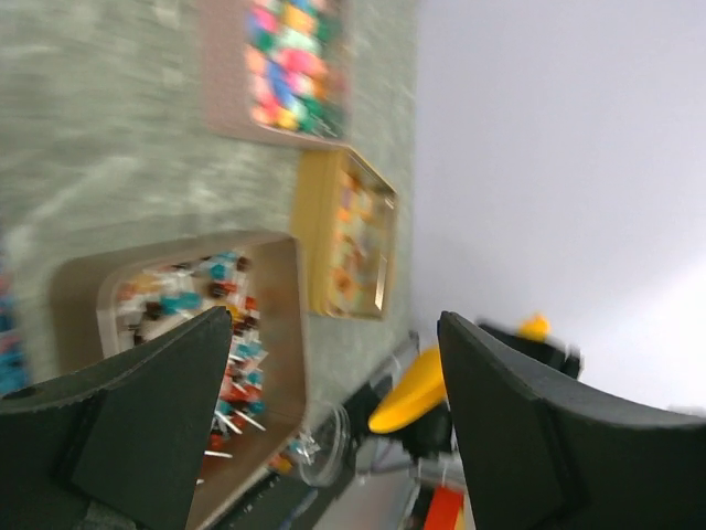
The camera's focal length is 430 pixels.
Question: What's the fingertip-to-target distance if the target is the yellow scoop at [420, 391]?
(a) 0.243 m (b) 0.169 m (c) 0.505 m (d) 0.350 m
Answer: a

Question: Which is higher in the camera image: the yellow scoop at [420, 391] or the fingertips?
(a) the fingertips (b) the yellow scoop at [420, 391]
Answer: a

